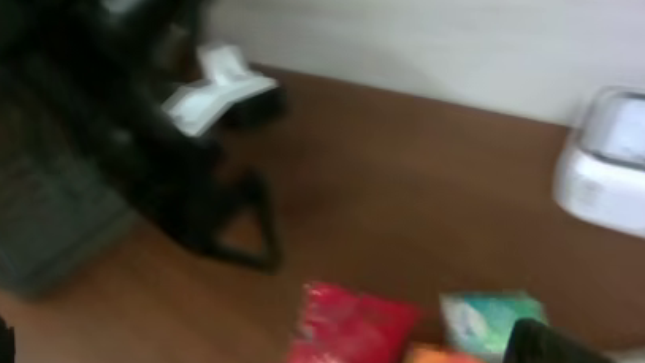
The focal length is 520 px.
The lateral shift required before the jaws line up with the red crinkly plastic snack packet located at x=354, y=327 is 8 centimetres to the right.
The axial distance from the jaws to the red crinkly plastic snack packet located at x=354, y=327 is 27 centimetres.
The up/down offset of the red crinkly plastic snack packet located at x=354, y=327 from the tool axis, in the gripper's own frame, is 25 centimetres down.
